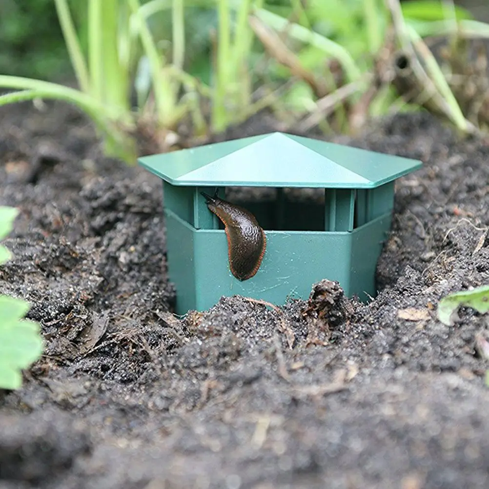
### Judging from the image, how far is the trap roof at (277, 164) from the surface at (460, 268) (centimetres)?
Roughly 10.1 cm

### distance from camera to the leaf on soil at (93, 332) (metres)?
Roughly 0.470 m

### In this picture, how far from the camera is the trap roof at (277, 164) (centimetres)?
Roughly 46.2 cm

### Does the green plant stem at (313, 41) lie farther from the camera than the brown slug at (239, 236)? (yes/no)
Yes

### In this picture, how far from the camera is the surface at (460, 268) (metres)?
Roughly 0.457 m

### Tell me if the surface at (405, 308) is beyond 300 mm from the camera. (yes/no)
Yes

